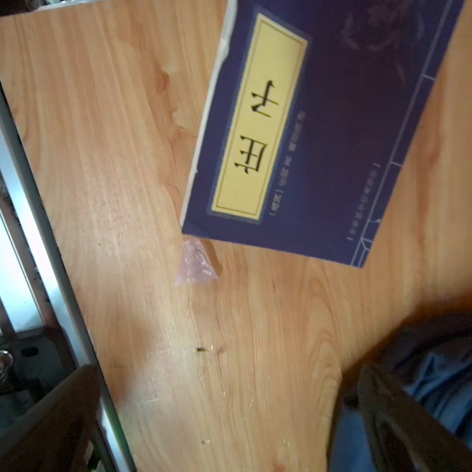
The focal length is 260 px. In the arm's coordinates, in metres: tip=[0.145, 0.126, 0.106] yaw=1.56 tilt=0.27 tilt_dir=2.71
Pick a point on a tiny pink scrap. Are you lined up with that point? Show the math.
Tiny pink scrap: at (196, 264)
Where the gripper would land: (208, 272)
Gap right in the image ≈ -0.008 m
Gap up in the image ≈ 0.007 m
Image right, in the arm's axes = (cos(yaw), sin(yaw)) = (cos(1.56), sin(1.56)) = (0.011, 1.000)
Image up, in the arm's axes = (-sin(yaw), cos(yaw)) = (-1.000, 0.011)
Move = gap right × image right + gap up × image up = -0.008 × (0.011, 1.000) + 0.007 × (-1.000, 0.011) = (-0.007, -0.008) m
Target = tip + move = (0.145, 0.126) + (-0.007, -0.008) = (0.138, 0.118) m
Distance to move = √((-0.007)² + (-0.008)²) = 0.011 m
Lined up (within 0.02 m)? 0.011 < 0.02, so yes
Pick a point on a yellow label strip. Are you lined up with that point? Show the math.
Yellow label strip: at (260, 118)
Where the gripper would land: (208, 272)
Gap right in the image ≈ 0.028 m
Gap up in the image ≈ 0.093 m
Image right, in the arm's axes = (cos(yaw), sin(yaw)) = (cos(1.56), sin(1.56)) = (0.011, 1.000)
Image up, in the arm's axes = (-sin(yaw), cos(yaw)) = (-1.000, 0.011)
Move = gap right × image right + gap up × image up = 0.028 × (0.011, 1.000) + 0.093 × (-1.000, 0.011) = (-0.093, 0.029) m
Target = tip + move = (0.145, 0.126) + (-0.093, 0.029) = (0.052, 0.155) m
Distance to move = √((-0.093)² + 0.029²) = 0.097 m
Lined up (within 0.02 m)? 0.097 ≥ 0.02, so no
